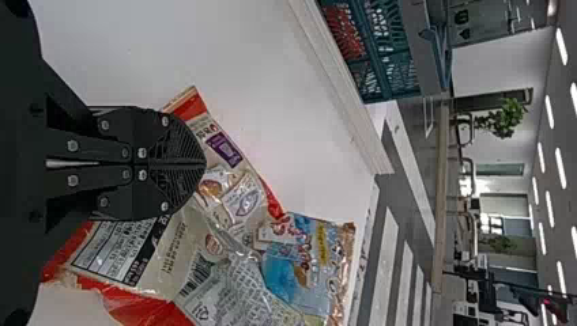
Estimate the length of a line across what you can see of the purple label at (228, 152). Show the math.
Real size ≈ 3.5 cm
Edge pixels: (212, 136), (238, 162)
Size in pixels = √((238 − 212)² + (162 − 136)²) = 37 px
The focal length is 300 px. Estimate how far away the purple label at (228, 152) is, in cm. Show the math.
Distance = focal length × real size / size in pixels = 300 × 3.5 / 37 = 28.4 cm
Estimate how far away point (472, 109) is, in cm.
920.9
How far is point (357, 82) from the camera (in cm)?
51.3
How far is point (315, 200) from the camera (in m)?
0.42
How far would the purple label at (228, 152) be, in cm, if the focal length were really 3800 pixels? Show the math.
Distance = focal length × real size / size in pixels = 3800 × 3.5 / 37 = 359.5 cm
